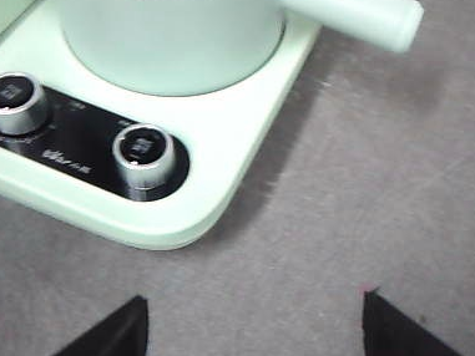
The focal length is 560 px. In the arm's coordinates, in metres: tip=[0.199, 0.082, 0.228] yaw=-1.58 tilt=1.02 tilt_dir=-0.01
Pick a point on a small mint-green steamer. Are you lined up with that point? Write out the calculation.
Small mint-green steamer: pixel (190, 37)
Spot straight below the gripper: below the picture
Error right in the picture ≈ -0.037 m
Error up in the picture ≈ 0.205 m
Picture right, in the arm's axes = (cos(yaw), sin(yaw)) = (cos(-1.58), sin(-1.58)) = (-0.009, -1.000)
Picture up, in the arm's axes = (-sin(yaw), cos(yaw)) = (1.000, -0.009)
Move = error right × picture right + error up × picture up = -0.037 × (-0.009, -1.000) + 0.205 × (1.000, -0.009) = (0.205, 0.035) m
Target = tip + move = (0.199, 0.082) + (0.205, 0.035) = (0.404, 0.117) m
Length of the move = √(0.205² + 0.035²) = 0.208 m
Lined up (within 0.02 m)? 0.208 ≥ 0.02, so no
